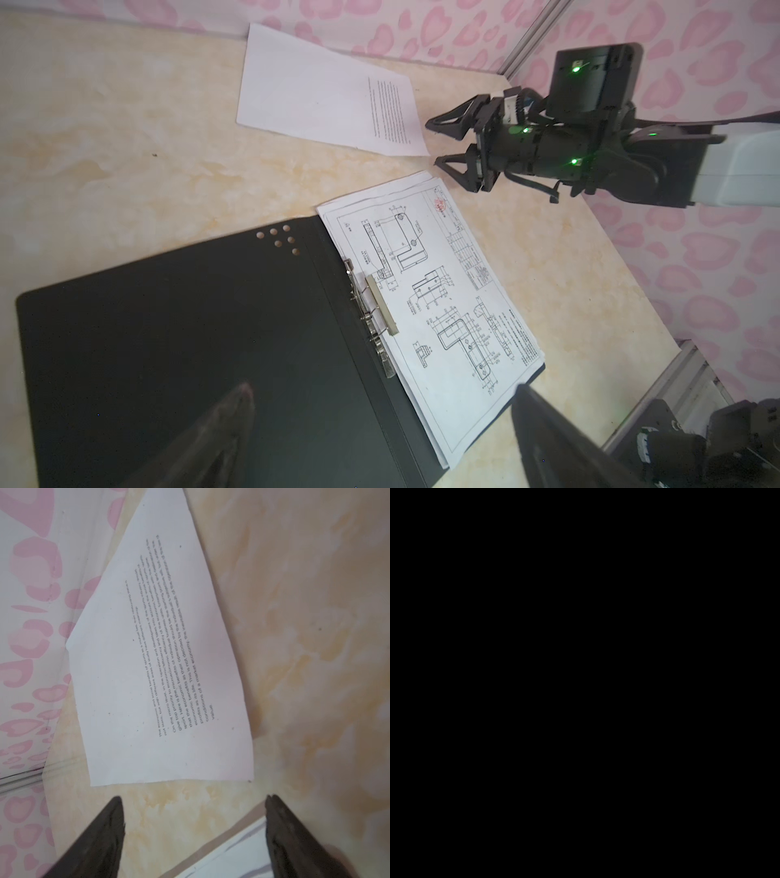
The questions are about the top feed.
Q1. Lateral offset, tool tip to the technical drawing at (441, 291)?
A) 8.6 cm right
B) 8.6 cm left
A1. A

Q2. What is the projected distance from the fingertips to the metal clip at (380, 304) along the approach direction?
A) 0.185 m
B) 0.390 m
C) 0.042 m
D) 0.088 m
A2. A

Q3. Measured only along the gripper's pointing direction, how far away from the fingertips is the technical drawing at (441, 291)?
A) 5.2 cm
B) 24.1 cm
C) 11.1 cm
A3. B

